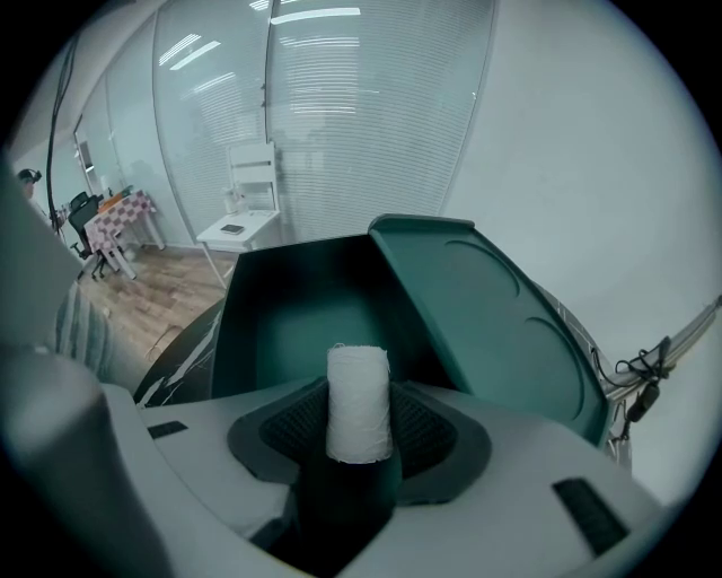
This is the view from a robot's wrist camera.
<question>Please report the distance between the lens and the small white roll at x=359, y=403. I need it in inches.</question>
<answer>I'd say 3.5 inches.</answer>
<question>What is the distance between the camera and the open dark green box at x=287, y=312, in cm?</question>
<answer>I'd estimate 15.9 centimetres.</answer>
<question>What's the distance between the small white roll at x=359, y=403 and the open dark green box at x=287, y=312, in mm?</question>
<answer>My estimate is 110 millimetres.</answer>
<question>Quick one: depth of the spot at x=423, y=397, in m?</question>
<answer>About 0.071 metres from the camera.</answer>
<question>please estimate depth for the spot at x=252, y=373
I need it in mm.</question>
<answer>I'd estimate 112 millimetres.</answer>
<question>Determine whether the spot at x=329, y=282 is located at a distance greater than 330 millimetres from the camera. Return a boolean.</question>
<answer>False</answer>
